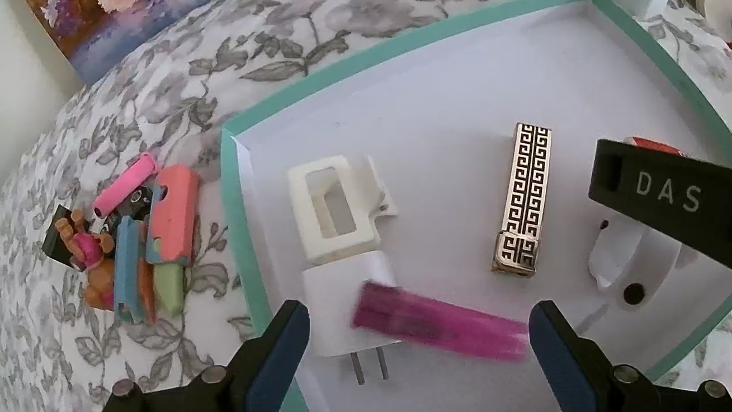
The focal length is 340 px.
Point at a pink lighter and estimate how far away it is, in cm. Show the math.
Position in the image: (391, 310)
Opposite edges: (436, 347), (448, 303)
Size in the image = √((448 - 436)² + (347 - 303)²) = 46 px
Physical size ≈ 2.0 cm
Depth = focal length · physical size / size in the image = 340 · 2.0 / 46 = 14.8 cm
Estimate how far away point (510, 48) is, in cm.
21.4
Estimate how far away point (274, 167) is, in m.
0.20
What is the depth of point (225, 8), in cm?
29.4
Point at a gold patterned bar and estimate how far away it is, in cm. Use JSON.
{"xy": [516, 253], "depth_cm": 15.2}
